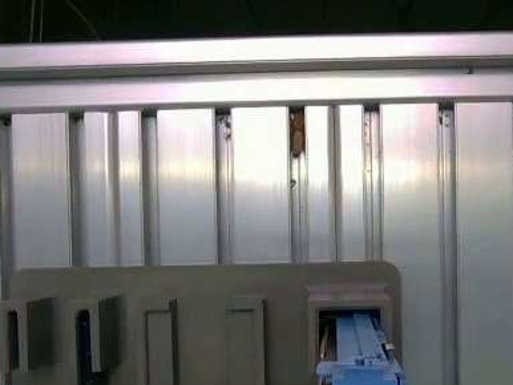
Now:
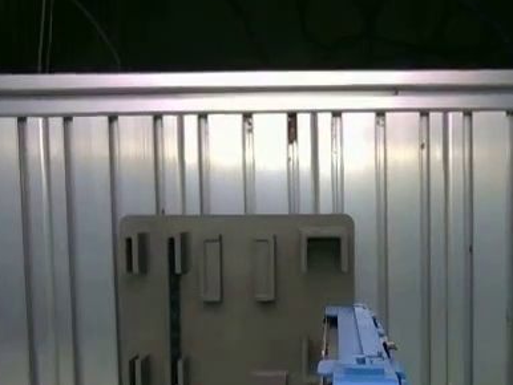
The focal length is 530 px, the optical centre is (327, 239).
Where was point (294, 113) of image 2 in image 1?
[300, 106]
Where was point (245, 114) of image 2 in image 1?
[218, 109]
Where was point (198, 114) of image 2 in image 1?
[142, 110]
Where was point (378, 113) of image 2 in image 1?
[441, 105]
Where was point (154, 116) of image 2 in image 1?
[71, 113]
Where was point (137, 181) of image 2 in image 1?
[42, 216]
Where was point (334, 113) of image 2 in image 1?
[367, 106]
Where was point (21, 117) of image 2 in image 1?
out of view
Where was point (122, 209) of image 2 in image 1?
[17, 261]
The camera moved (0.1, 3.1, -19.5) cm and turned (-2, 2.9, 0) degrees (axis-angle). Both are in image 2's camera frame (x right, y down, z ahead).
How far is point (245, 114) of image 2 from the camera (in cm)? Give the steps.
In image 1: (218, 109)
Lens distortion: small
Without the rotation = (218, 109) rotated by (2, -2.9, 0) degrees = (189, 88)
Shift in x = 189 - 245 = -56 px
Pixels from centre = 189 - 327 = -138 px
Depth = (focal length · move right - pixels from centre · move ahead) / shift = (530 · 0.1 - (-138) · (-19.5)) / (-56) = (53 - 2691) / (-56) = -2638 / (-56) = 47.1 cm
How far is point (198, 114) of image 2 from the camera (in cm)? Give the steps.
In image 1: (142, 110)
Lens distortion: small
Without the rotation = (142, 110) rotated by (2, -2.9, 0) degrees = (109, 88)
Shift in x = 109 - 198 = -89 px
Pixels from centre = 109 - 327 = -218 px
Depth = (focal length · move right - pixels from centre · move ahead) / shift = (530 · 0.1 - (-218) · (-19.5)) / (-89) = (53 - 4251) / (-89) = -4198 / (-89) = 47.2 cm
